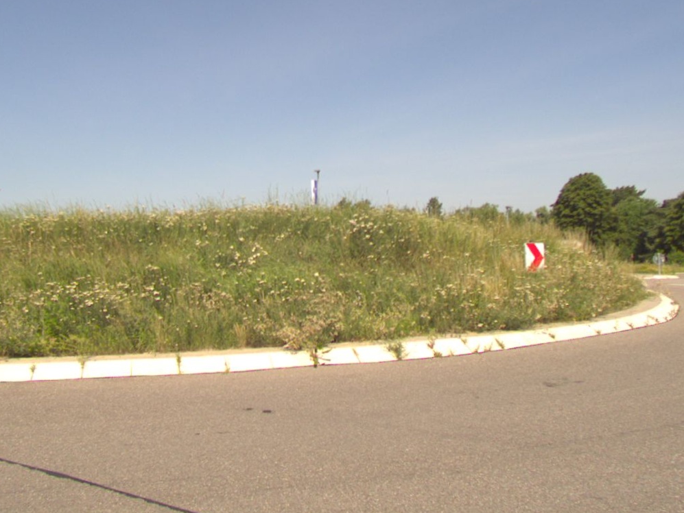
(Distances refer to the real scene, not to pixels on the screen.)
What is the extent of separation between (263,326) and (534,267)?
5.69 metres

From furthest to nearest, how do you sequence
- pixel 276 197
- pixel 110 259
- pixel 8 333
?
pixel 276 197 → pixel 110 259 → pixel 8 333

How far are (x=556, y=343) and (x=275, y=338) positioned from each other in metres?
3.68

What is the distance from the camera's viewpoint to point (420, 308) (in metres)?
9.53

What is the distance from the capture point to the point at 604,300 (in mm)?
10533

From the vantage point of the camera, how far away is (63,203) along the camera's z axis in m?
13.7

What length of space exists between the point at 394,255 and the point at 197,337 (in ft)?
15.4

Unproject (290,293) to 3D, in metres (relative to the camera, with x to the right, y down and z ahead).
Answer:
(-0.67, 0.45, 8.72)

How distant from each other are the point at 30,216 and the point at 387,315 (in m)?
9.26

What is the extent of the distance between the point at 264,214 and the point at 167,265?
420cm

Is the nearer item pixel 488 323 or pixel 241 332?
pixel 241 332

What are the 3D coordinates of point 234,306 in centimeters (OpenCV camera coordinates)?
(-139, 63, 872)

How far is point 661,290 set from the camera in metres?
13.9

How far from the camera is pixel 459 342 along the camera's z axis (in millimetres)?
8516

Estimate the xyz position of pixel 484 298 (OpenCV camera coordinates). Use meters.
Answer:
(1.86, 0.54, 9.42)

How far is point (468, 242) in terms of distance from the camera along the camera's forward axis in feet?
42.4

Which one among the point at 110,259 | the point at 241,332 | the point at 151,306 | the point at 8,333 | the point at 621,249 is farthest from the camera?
the point at 621,249

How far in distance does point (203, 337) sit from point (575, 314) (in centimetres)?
558

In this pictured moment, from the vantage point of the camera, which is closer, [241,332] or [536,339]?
[241,332]

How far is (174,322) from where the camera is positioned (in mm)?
8137

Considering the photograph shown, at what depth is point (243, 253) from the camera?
482 inches

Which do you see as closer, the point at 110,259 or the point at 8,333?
the point at 8,333

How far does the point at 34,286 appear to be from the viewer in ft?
29.0
